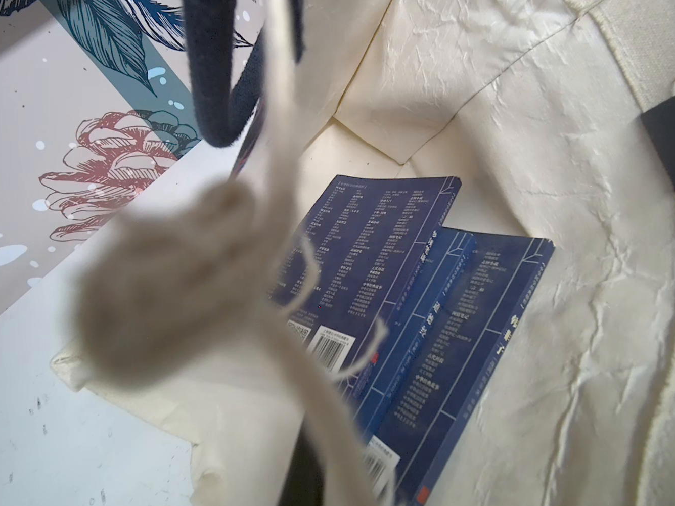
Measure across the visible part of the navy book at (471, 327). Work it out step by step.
Physical size ≈ 15.1 cm
Edge pixels: (395, 477), (518, 236)
Apparent size = √((518 − 395)² + (477 − 236)²) = 271 px
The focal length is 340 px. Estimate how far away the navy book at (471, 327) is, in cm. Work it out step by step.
Distance = focal length × physical size / apparent size = 340 × 15.1 / 271 = 18.9 cm
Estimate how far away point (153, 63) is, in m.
0.533
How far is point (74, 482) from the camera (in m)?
0.288
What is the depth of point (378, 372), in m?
0.198
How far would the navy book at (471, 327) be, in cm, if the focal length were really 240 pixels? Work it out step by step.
Distance = focal length × physical size / apparent size = 240 × 15.1 / 271 = 13.4 cm
